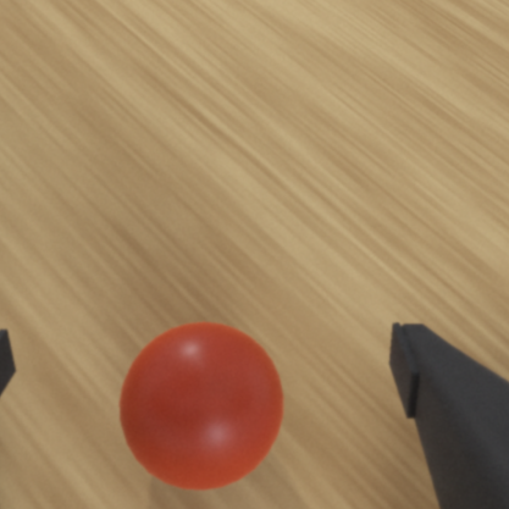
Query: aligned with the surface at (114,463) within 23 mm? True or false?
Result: false
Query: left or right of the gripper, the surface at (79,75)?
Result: left
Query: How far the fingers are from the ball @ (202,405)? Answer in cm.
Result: 1.5
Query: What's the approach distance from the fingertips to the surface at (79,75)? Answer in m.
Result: 0.143
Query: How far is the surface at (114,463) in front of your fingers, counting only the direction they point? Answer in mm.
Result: 16
